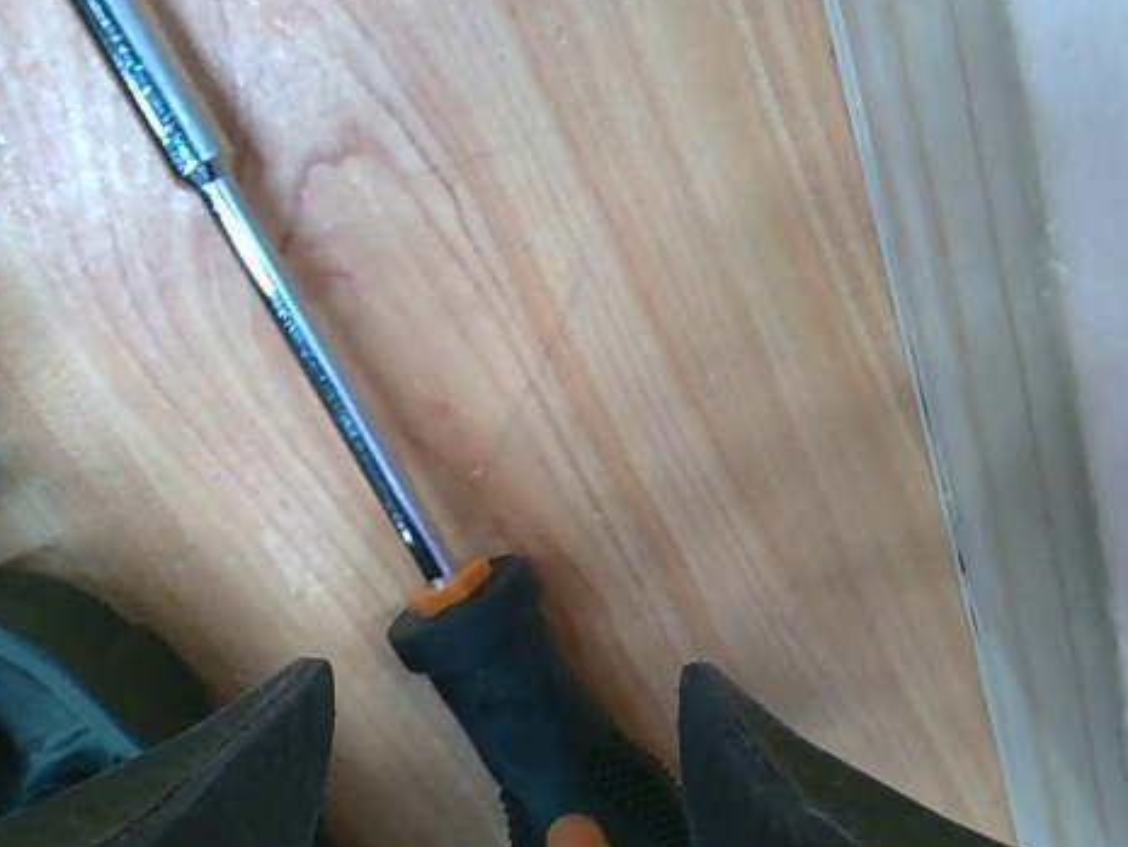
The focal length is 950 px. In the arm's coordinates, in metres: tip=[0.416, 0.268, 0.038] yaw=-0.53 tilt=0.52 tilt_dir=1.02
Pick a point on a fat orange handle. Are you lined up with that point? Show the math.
Fat orange handle: at (595, 816)
Going straight down, the gripper lands at: (502, 686)
Gap right in the image ≈ 0.015 m
Gap up in the image ≈ -0.019 m
Image right, in the arm's axes = (cos(yaw), sin(yaw)) = (cos(-0.53), sin(-0.53)) = (0.863, -0.506)
Image up, in the arm's axes = (-sin(yaw), cos(yaw)) = (0.506, 0.863)
Move = gap right * image right + gap up * image up = 0.015 * (0.863, -0.506) + (-0.019) * (0.506, 0.863) = (0.003, -0.024) m
New position = tip + move = (0.416, 0.268) + (0.003, -0.024) = (0.419, 0.244) m
Length of the move = sqrt(0.003^2 + (-0.024)^2) = 0.024 m
Lined up (within 0.02 m)? 0.024 >= 0.02, so no
